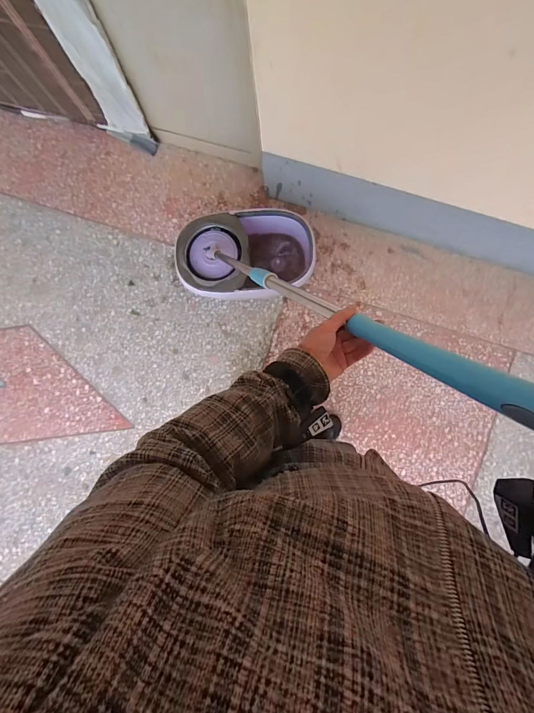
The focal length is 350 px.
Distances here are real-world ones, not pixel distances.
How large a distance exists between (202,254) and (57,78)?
0.732 meters

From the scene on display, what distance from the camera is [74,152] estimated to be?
137.0 cm

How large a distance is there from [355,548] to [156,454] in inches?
7.14

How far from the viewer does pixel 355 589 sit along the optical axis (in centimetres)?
18.1

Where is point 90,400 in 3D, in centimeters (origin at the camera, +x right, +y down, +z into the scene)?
(-66.0, 16.5, 131.8)

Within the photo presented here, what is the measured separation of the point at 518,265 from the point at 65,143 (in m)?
1.767

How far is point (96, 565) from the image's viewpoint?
0.171 meters

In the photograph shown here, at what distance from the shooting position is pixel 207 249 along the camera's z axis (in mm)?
1119

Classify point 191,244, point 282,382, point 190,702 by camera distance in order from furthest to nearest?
point 191,244 → point 282,382 → point 190,702

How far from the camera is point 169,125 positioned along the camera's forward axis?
1.256m

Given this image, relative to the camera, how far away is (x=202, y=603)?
0.150 metres

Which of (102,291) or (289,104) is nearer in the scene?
(289,104)

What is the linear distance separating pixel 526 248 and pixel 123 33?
138.4cm

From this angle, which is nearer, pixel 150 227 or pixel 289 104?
pixel 289 104

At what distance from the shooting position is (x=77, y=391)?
1.322m

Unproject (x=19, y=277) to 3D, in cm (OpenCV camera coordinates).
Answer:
(-95.1, -30.3, 135.4)

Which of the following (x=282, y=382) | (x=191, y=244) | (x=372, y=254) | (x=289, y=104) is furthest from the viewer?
(x=372, y=254)

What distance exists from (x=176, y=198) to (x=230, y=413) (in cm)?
123.0

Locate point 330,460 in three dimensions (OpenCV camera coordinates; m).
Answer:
(0.079, 0.129, 0.439)

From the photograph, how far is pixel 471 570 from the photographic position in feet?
0.682

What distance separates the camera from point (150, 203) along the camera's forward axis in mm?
1356

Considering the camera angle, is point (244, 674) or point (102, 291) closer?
point (244, 674)

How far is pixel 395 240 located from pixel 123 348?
1108 mm
